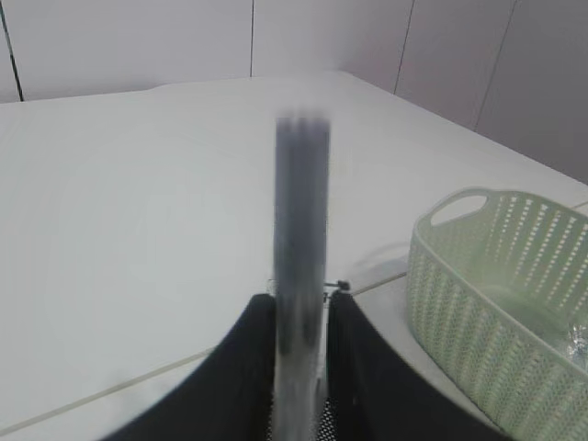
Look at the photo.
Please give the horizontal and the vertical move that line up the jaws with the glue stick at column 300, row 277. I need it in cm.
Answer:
Lining the jaws up with the glue stick at column 300, row 277 requires a translation of 0.1 cm left and 1.6 cm up.
